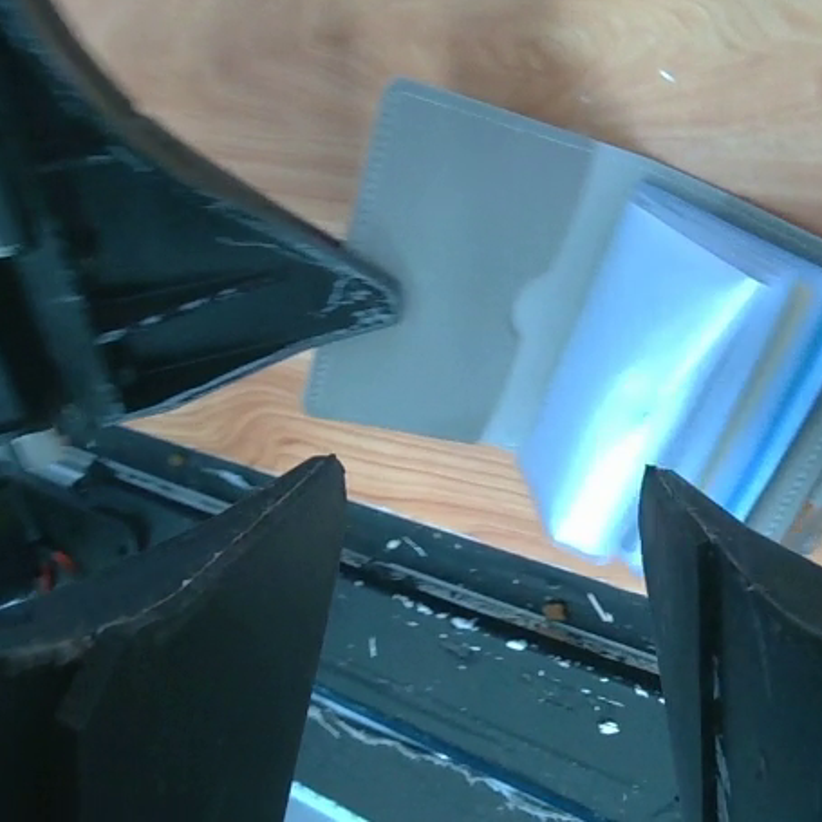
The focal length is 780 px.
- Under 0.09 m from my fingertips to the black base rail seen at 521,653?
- no
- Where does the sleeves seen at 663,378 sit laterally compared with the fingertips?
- right by 0.043 m
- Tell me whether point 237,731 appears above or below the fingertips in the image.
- below
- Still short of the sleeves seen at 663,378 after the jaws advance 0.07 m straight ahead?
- no
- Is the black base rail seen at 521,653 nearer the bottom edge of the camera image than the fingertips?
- yes
